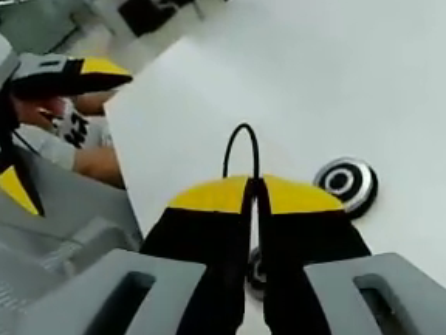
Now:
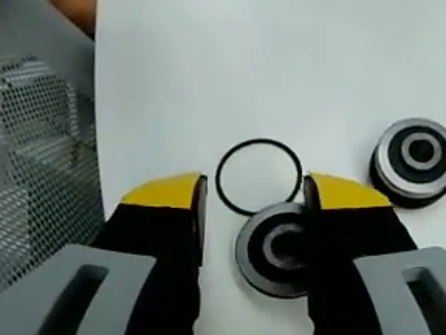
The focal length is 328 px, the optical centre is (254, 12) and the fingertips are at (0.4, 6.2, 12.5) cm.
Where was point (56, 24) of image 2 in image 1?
[93, 188]
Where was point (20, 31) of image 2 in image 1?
[71, 202]
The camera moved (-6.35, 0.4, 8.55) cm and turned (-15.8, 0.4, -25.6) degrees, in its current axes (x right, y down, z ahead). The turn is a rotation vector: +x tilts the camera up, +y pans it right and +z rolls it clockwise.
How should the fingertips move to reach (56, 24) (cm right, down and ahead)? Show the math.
Match in image 1: (93, 188)
Lens distortion: too large to triangulate
Estimated depth ≈ 23.6 cm
Right of the camera ≈ -16.4 cm
Down from the camera ≈ 1.0 cm
From the fingertips = (right, down, depth) − fingertips = (-16.4, 1.0, 23.6) − (0.4, 6.2, 12.5) = (-16.8, -5.2, 11.1) cm
Would the fingertips close on that exact spot? no
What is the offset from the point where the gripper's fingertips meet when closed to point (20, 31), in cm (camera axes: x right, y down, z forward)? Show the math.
Match in image 1: (71, 202)
Lens distortion: too large to triangulate
Estimated depth ≈ 19.3 cm
Right of the camera ≈ -16.9 cm
Down from the camera ≈ 1.4 cm
From the fingertips = (right, down, depth) − fingertips = (-16.9, 1.4, 19.3) − (0.4, 6.2, 12.5) = (-17.3, -4.8, 6.8) cm
Would the fingertips close on that exact spot? no
